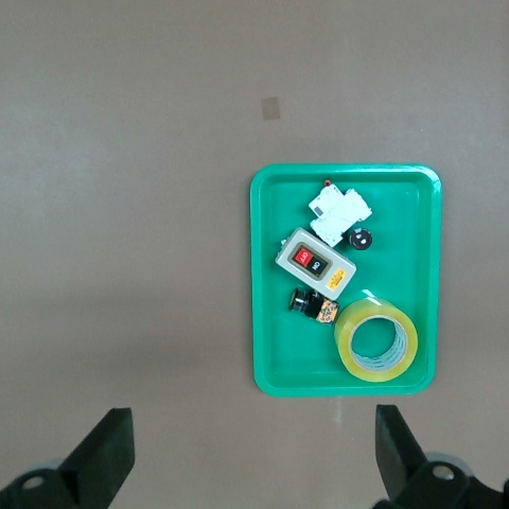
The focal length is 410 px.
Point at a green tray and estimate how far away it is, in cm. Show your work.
Pixel: (296, 361)
Opposite edges: (346, 164), (346, 395)
Apparent size = 395 − 164 = 231 px
Physical size ≈ 32.9 cm
Depth = focal length × physical size / apparent size = 410 × 32.9 / 231 = 58.4 cm
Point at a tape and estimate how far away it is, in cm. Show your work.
Pixel: (386, 366)
Opposite edges: (363, 299), (390, 379)
Apparent size = √((390 − 363)² + (379 − 299)²) = 84 px
Physical size ≈ 11.8 cm
Depth = focal length × physical size / apparent size = 410 × 11.8 / 84 = 57.6 cm
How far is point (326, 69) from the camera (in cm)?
56.0
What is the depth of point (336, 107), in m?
0.567
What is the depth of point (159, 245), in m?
0.587
